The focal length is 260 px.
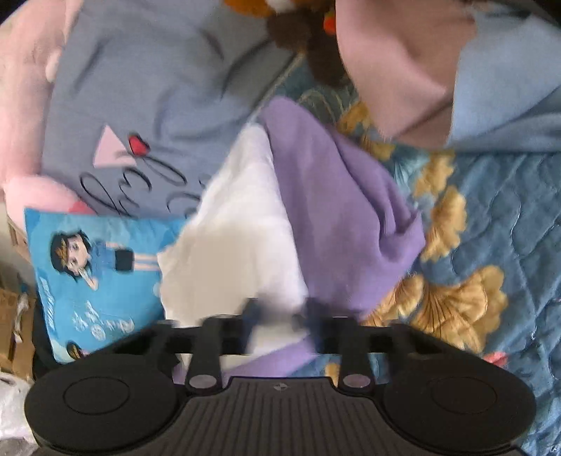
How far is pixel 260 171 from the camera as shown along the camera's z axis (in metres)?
0.207

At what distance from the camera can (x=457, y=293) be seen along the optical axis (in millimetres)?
109

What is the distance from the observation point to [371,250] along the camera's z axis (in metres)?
0.132

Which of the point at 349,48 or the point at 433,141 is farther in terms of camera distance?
the point at 349,48

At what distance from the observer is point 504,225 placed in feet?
0.315

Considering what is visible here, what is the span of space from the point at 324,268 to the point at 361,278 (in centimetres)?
2.5

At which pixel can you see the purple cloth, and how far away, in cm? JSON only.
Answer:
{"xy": [333, 196], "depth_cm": 16.3}

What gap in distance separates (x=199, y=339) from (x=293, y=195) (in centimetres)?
15.0

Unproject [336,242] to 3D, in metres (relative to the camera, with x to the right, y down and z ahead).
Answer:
(0.033, -0.001, 0.152)

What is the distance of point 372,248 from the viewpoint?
13.2cm

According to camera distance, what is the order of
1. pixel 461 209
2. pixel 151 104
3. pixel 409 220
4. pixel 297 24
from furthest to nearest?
pixel 151 104 → pixel 297 24 → pixel 409 220 → pixel 461 209

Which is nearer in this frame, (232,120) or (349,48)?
(349,48)

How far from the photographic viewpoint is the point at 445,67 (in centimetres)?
10.7

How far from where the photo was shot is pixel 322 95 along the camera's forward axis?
251mm

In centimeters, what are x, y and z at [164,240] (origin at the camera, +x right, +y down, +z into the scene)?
(-21.8, -0.7, 45.3)

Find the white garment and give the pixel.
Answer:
[238,246]

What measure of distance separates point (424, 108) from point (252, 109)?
29.7 centimetres

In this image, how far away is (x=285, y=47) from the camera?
21.6 cm

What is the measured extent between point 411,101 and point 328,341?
142 millimetres
